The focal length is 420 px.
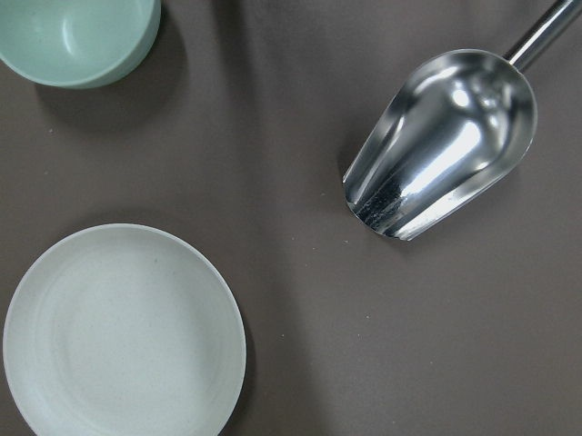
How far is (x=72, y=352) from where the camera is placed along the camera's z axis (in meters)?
0.35

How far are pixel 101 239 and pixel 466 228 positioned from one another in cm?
29.2

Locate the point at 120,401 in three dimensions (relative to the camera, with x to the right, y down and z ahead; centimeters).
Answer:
(-14.4, 15.5, 35.2)

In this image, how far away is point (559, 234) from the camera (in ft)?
1.06

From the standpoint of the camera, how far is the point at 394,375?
0.33m

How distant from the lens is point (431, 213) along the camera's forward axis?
1.021ft

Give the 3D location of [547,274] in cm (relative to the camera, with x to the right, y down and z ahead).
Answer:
(19.7, 4.5, 32.4)

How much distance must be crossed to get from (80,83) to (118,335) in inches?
7.98

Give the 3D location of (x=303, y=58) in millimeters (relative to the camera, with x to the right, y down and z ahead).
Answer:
(9, -128, 341)

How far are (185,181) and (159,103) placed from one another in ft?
0.23

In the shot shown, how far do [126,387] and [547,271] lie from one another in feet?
1.15

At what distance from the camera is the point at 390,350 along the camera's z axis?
33.4 centimetres

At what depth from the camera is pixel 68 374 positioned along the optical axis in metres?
0.35

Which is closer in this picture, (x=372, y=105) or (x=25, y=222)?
(x=372, y=105)

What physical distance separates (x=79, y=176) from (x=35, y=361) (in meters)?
0.16

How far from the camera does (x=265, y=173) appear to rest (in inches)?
13.54

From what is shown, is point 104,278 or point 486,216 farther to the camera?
point 104,278

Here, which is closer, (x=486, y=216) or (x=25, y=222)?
(x=486, y=216)

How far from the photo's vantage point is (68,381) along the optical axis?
35.2 cm

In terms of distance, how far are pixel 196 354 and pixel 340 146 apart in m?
0.21

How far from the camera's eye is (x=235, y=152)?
13.63 inches
